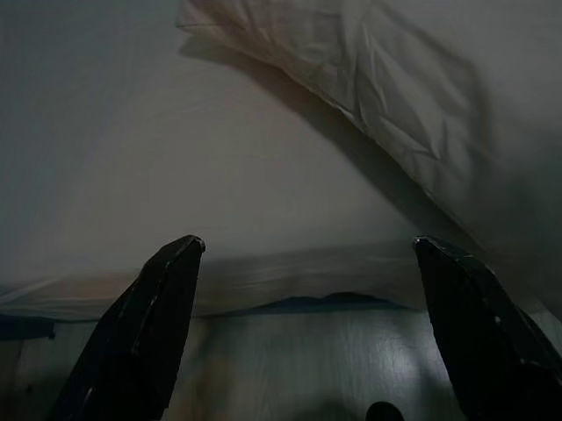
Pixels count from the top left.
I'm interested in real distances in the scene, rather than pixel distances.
the spot at pixel column 335, row 236 to the spot at pixel column 93, row 299 straight line:
29.4 centimeters
the spot at pixel column 335, row 196 to the spot at pixel column 126, row 313 straight line:
26.6 centimeters
the spot at pixel column 391, row 341 to the spot at pixel column 116, row 251 straight line:
54.4 centimeters
the spot at pixel column 335, row 196 depth value:
32.4 centimeters
camera-to-spot at pixel column 93, row 299 distance:
41.1 centimeters
the spot at pixel column 116, row 251 or the spot at pixel column 126, row 313 farther away:
The spot at pixel column 116, row 251
the spot at pixel column 18, row 360 range from camera:
85.0 centimeters
